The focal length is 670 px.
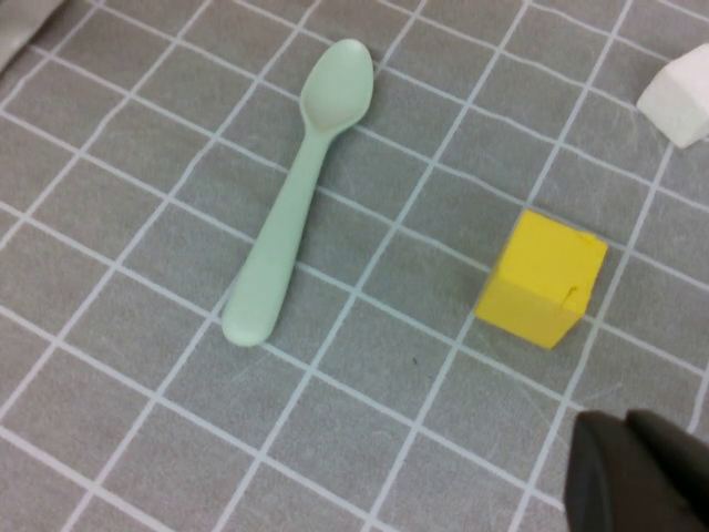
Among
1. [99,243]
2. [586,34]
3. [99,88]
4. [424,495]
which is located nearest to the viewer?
[424,495]

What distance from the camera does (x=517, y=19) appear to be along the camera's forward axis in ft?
1.183

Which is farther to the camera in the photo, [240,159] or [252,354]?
[240,159]

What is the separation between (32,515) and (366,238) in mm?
171

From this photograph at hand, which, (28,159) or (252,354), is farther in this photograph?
(28,159)

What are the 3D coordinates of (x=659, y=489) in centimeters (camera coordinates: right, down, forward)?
(4.0, 2.7, 8.9)

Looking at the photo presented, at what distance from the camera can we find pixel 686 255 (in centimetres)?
30.7

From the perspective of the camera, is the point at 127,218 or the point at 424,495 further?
the point at 127,218

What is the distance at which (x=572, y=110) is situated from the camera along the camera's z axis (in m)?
0.337

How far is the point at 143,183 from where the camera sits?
30.7 cm

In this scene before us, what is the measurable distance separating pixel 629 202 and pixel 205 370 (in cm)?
20.8

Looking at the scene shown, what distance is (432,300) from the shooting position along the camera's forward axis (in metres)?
0.291

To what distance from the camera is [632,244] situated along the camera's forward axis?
307 mm

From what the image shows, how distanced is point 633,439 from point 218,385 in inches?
7.67

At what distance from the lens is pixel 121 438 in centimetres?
26.1

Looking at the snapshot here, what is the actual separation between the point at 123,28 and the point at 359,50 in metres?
0.121

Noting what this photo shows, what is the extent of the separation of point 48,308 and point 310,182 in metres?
0.123

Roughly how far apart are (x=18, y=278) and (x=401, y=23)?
0.225 m

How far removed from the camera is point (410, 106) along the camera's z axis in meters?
0.333

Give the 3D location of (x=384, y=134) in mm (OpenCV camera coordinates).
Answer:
(16, -72, 325)

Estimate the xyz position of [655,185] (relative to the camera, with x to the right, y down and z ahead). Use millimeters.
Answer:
(144, -46, 322)

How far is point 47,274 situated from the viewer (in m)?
0.287

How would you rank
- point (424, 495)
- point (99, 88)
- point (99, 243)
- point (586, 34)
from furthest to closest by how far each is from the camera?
point (586, 34) > point (99, 88) > point (99, 243) > point (424, 495)
